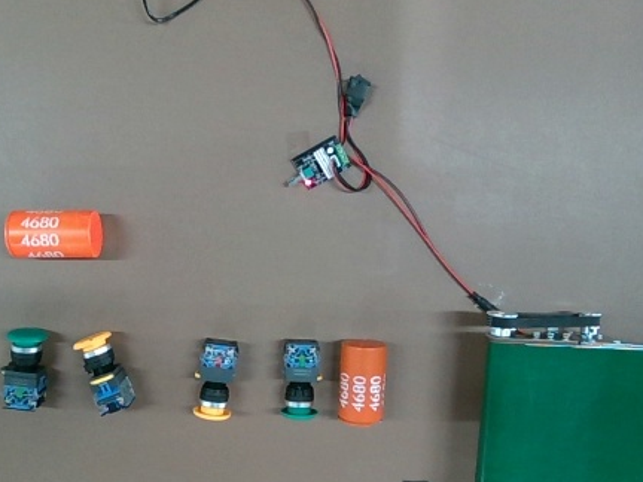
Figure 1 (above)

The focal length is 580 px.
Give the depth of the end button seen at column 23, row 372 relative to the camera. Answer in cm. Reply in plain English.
I'd estimate 54.1 centimetres.
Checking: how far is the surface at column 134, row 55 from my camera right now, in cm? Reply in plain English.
Its depth is about 56.3 centimetres.
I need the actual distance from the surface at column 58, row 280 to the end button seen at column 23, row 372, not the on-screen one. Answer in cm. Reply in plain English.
Around 9.8 centimetres.
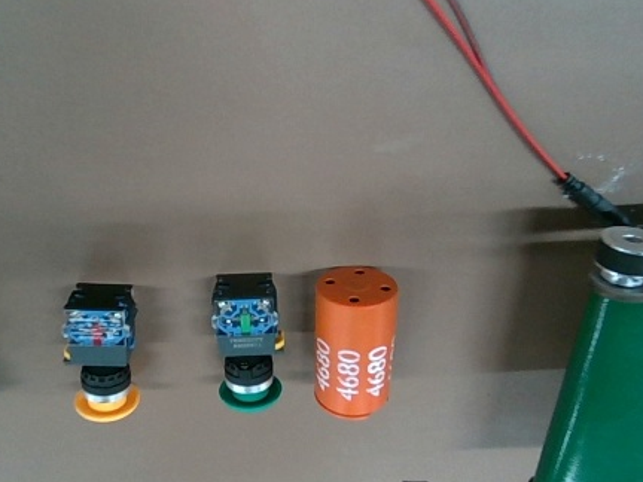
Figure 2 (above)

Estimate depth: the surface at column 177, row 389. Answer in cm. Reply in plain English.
It's about 36.7 centimetres away.
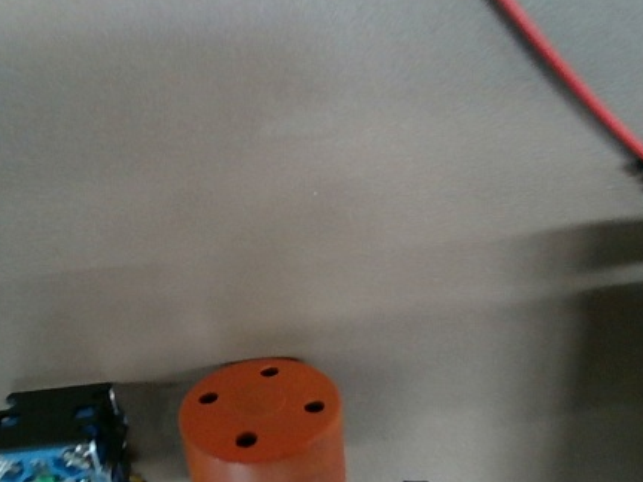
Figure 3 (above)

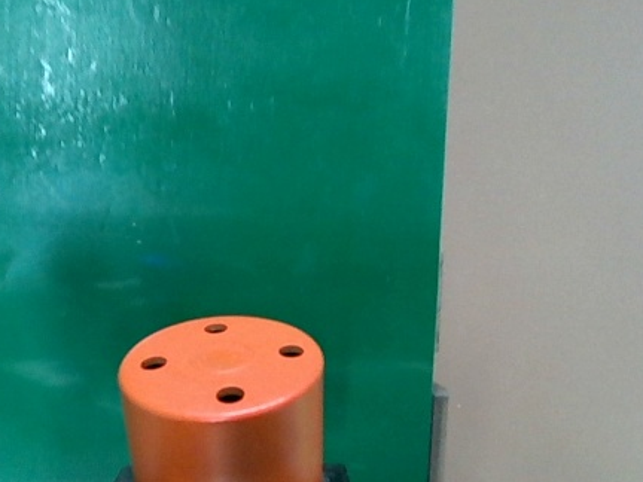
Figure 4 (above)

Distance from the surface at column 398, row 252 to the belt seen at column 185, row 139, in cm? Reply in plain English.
Just about 7.2 centimetres.
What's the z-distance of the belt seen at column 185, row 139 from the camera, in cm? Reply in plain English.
16.6 centimetres or so.
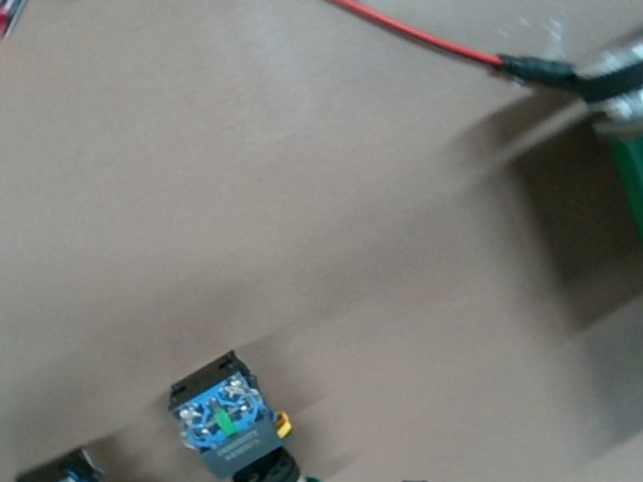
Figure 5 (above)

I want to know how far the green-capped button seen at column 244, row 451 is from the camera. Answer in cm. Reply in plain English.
Looks like 23.0 centimetres.
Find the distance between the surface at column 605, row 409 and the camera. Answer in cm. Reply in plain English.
The camera is 30.4 centimetres from the surface at column 605, row 409.
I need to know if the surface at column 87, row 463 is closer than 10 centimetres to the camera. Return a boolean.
false
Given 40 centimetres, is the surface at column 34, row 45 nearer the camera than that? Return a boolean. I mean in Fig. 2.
true
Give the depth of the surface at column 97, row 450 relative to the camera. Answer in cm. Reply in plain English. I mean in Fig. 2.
The depth is 38.4 centimetres.
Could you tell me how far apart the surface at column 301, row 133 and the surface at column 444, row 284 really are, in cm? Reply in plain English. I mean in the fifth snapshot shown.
About 9.6 centimetres apart.
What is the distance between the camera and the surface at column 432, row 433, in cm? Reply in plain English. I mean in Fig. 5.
Roughly 28.3 centimetres from the viewpoint.
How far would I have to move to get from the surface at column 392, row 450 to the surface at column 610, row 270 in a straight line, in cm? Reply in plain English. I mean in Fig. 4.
Around 16.2 centimetres.
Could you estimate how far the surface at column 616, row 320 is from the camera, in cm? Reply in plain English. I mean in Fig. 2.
29.0 centimetres.
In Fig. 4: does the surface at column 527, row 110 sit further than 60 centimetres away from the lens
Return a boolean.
false
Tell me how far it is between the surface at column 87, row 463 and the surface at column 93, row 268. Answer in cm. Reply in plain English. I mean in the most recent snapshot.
About 8.7 centimetres, straight-line.
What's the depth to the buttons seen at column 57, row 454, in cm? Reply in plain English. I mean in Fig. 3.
14.8 centimetres, roughly.
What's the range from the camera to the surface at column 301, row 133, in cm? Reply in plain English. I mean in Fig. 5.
I'd say 24.5 centimetres.
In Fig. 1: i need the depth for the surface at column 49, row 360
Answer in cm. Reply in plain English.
Roughly 57.1 centimetres.
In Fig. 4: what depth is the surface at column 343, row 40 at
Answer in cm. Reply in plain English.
About 17.6 centimetres.
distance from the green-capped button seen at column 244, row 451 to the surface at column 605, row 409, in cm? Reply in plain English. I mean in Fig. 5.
Estimated: 19.2 centimetres.
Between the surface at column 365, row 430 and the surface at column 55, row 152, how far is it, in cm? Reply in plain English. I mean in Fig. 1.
About 42.9 centimetres apart.
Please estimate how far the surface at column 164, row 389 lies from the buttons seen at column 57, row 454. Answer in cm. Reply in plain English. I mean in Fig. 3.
Best guess: 3.8 centimetres.
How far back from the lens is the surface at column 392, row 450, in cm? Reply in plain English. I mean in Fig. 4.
Estimated at 18.2 centimetres.
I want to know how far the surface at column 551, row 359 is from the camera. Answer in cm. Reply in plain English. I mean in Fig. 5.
Around 29.1 centimetres.
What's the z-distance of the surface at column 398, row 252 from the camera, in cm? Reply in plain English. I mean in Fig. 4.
18.0 centimetres from the camera.
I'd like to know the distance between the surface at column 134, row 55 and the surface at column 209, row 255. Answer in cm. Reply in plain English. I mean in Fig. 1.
Just about 20.9 centimetres.
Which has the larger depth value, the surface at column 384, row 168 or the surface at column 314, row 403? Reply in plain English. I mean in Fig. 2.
My answer is the surface at column 314, row 403.
